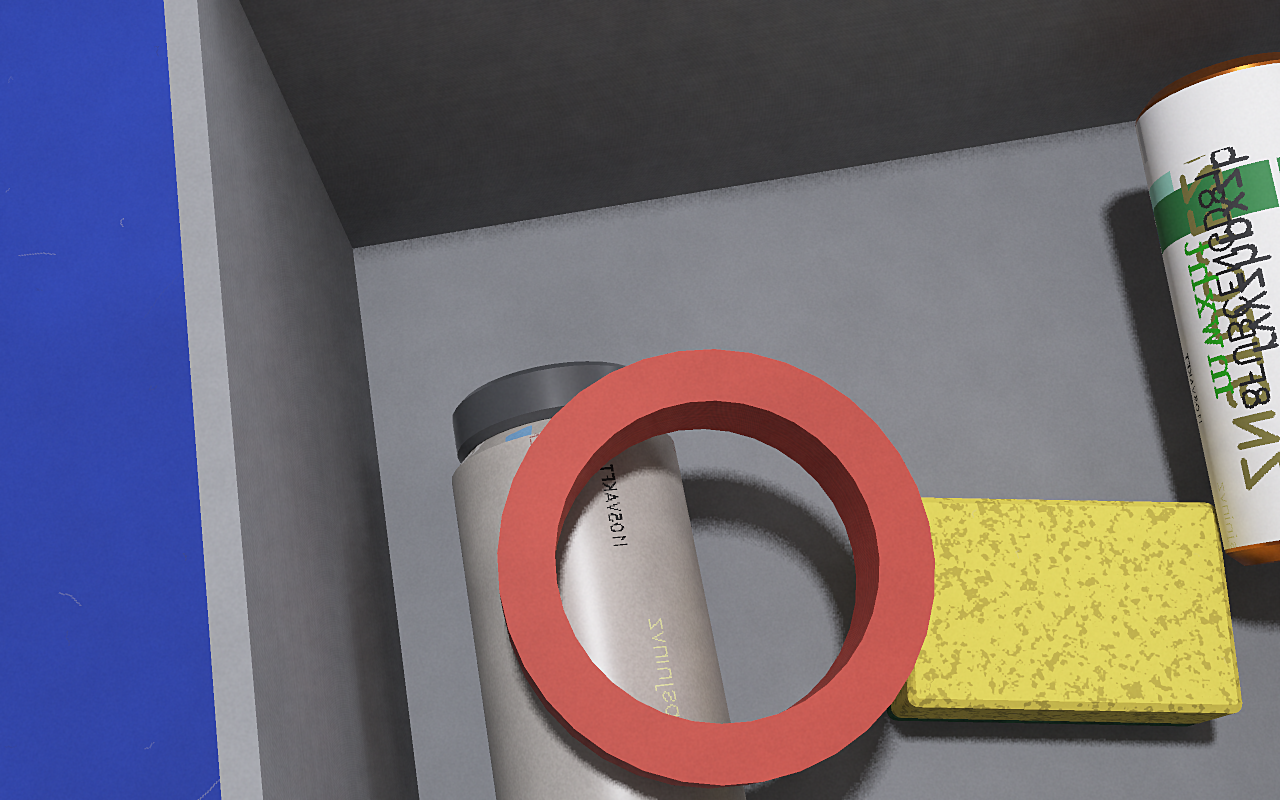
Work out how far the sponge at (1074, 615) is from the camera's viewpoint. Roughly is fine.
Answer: Roughly 36 cm
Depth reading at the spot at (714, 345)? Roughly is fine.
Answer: Roughly 42 cm
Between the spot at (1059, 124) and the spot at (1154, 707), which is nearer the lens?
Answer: The spot at (1154, 707)
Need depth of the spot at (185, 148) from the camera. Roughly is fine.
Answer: Roughly 25 cm
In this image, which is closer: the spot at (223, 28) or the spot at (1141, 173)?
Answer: The spot at (223, 28)
